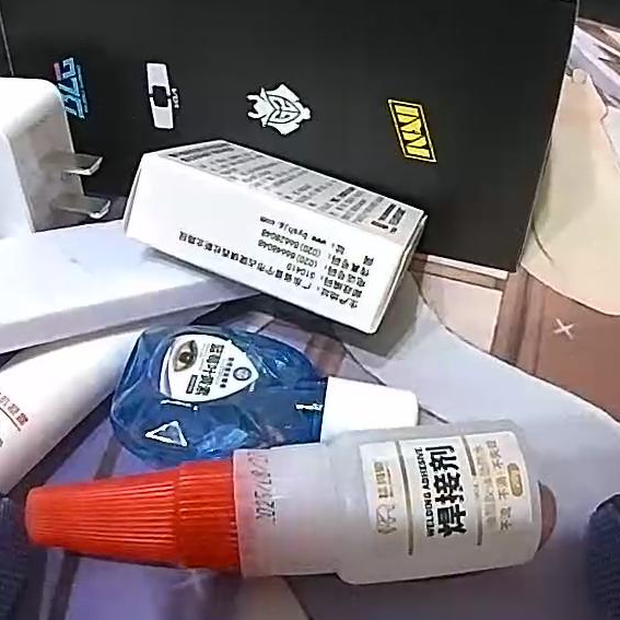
### From this photo, how wide is the red-capped glue bottle? (in centimetres)
About 2.0 cm.

### Quick check: how far is the red-capped glue bottle at pixel (442, 500) from the black box at pixel (387, 41)? (in centimetres)
About 9.4 cm.

